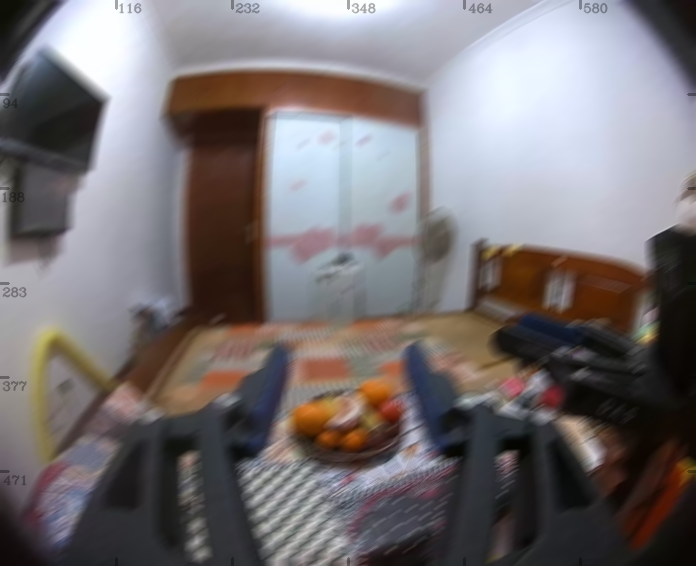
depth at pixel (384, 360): 1.10 m
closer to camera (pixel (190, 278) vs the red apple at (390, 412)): The red apple at (390, 412)
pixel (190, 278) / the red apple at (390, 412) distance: 2.87 m
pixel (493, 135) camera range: 1.49 m
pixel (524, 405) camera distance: 0.61 m
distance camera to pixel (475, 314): 1.75 m
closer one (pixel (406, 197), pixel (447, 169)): Pixel (447, 169)
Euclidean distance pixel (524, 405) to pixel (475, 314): 1.21 m
